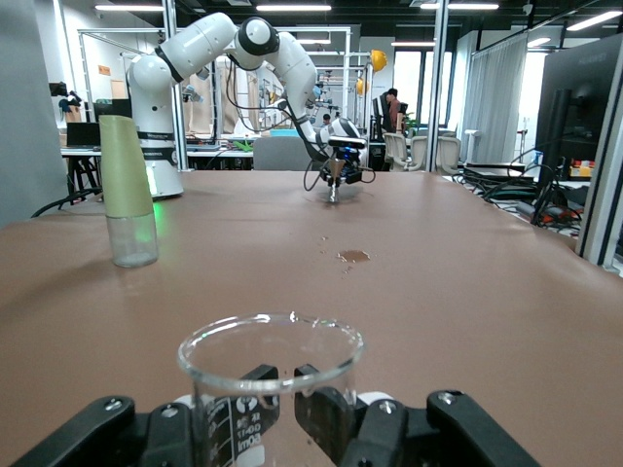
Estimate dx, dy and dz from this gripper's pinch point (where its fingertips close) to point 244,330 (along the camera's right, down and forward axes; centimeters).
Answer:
(-1.9, -1.9, -0.2)

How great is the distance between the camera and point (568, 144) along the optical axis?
108.5 cm

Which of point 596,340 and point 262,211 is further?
point 262,211

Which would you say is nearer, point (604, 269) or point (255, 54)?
point (604, 269)

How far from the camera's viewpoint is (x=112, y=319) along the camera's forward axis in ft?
1.48

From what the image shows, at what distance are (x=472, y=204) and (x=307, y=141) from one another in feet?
1.72

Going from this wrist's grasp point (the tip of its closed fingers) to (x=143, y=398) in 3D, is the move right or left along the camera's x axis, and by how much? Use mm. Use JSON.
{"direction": "left", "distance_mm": 137}

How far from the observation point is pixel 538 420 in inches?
11.96

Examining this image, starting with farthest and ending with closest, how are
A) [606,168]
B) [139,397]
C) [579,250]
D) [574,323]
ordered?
[579,250] > [606,168] > [574,323] > [139,397]

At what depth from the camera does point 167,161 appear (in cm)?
110.7

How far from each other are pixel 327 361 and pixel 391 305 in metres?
0.37

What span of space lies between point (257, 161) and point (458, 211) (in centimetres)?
199.2

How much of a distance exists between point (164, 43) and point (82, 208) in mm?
507

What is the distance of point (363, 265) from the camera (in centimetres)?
63.2

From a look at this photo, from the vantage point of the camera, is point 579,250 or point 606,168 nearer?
point 606,168

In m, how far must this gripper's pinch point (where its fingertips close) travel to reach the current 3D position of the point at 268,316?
0.03

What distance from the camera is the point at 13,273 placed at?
58.2 cm

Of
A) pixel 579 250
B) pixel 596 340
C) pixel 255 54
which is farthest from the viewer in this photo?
pixel 255 54

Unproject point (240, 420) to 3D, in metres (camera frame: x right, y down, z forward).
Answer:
(-0.019, 0.048, 0.097)

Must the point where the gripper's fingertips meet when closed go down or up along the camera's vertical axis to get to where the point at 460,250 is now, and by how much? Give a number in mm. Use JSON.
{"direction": "up", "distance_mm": 31}

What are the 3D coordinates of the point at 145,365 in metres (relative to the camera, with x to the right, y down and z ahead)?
(-0.166, 0.128, 0.369)

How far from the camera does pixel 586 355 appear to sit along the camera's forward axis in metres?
0.39

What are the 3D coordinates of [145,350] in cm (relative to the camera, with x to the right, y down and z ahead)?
(-17.7, 12.2, 39.4)

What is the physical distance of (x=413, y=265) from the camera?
0.63 meters

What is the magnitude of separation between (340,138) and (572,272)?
665mm

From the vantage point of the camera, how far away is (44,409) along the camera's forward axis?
1.024 ft

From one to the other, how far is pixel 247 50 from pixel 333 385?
1174 mm
